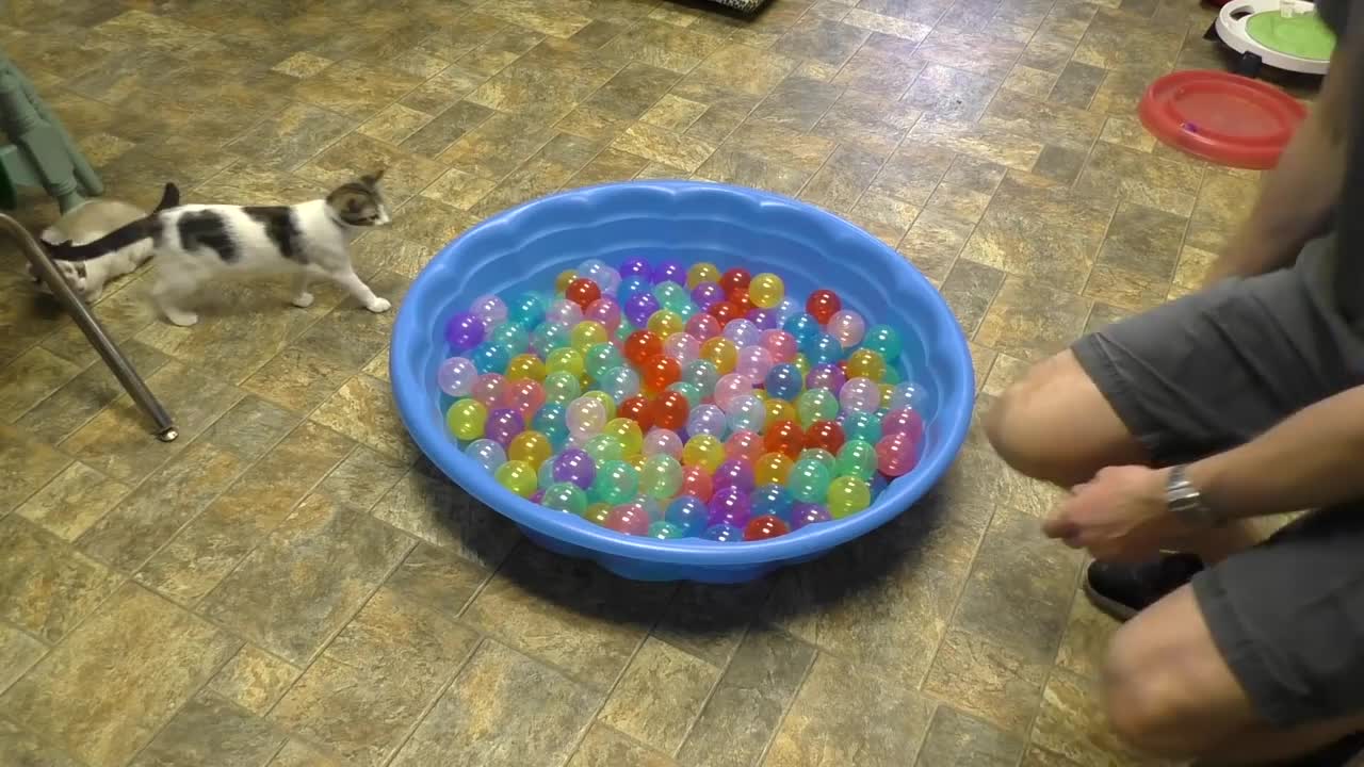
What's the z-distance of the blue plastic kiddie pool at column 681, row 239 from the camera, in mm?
3005 mm
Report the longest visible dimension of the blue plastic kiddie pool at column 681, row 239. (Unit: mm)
1097 mm
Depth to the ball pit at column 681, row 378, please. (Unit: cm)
272.8 cm
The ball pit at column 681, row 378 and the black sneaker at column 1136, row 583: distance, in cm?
88.8 cm
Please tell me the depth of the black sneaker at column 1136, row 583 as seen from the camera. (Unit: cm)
238.1 cm
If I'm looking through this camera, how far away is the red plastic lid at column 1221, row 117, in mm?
3545 mm
